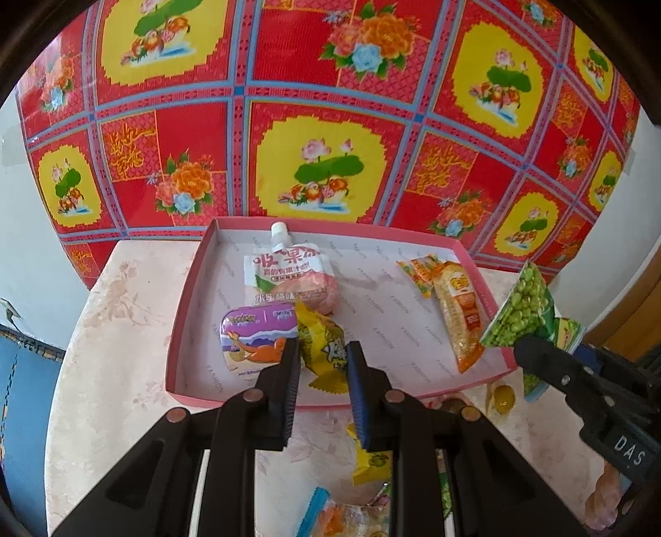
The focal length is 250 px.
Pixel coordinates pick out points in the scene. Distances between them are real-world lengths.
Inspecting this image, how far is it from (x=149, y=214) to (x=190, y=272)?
4.21 inches

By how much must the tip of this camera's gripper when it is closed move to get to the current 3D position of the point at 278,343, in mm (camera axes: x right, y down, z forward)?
(-27, 5, 27)

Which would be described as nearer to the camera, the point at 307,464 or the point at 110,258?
the point at 307,464

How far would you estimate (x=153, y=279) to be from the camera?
0.660 ft

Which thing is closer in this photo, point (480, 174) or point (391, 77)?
point (391, 77)

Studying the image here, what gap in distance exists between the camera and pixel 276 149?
18.7 cm

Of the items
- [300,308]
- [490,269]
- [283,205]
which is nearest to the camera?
[300,308]

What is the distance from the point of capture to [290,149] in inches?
7.41

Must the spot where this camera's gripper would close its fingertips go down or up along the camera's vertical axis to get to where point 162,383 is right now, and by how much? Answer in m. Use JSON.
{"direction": "down", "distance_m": 0.038}

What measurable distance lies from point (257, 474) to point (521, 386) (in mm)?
258

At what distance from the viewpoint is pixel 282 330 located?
159mm

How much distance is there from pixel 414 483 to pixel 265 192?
0.23m

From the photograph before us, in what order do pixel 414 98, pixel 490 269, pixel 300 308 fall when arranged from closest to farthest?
pixel 300 308 < pixel 414 98 < pixel 490 269

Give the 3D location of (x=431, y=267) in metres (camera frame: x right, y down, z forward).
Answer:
(0.113, -0.015, 0.239)

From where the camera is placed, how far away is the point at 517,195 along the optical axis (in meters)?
0.22

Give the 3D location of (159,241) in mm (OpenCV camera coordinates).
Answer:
(-175, -44, 234)

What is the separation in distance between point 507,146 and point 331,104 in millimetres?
183

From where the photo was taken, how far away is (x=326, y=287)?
0.615ft

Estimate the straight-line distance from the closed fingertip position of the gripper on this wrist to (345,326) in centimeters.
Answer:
7.7

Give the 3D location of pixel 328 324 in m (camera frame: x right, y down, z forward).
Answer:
(0.004, 0.021, 0.120)

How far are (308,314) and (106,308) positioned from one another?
193mm

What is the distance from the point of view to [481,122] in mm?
163

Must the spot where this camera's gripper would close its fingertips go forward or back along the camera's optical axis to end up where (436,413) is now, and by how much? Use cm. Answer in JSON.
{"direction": "back", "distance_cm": 6.0}

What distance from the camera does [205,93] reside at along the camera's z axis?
0.14 meters

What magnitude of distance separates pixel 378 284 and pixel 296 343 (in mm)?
149

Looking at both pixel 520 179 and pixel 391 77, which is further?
pixel 520 179

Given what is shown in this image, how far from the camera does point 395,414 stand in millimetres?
70
